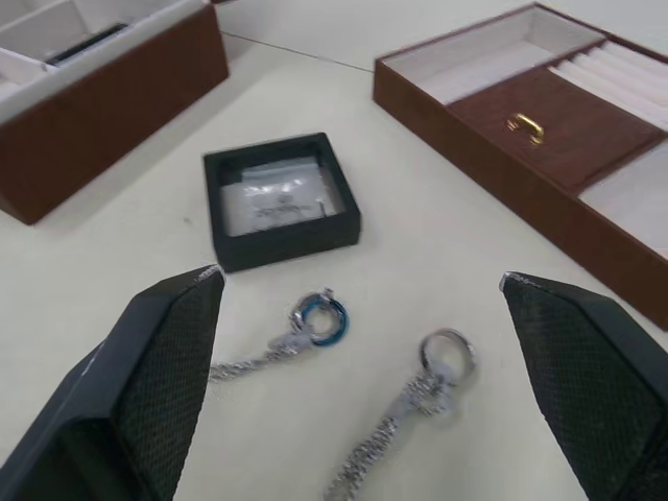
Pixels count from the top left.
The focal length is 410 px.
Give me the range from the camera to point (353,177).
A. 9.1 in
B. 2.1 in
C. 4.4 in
A
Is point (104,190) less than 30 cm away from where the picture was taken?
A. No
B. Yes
B
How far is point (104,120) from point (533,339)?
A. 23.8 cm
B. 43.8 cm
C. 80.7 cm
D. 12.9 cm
A
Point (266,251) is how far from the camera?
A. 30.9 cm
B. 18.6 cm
B
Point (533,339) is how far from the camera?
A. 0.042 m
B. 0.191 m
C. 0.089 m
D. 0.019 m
C
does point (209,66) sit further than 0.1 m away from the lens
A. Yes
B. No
A
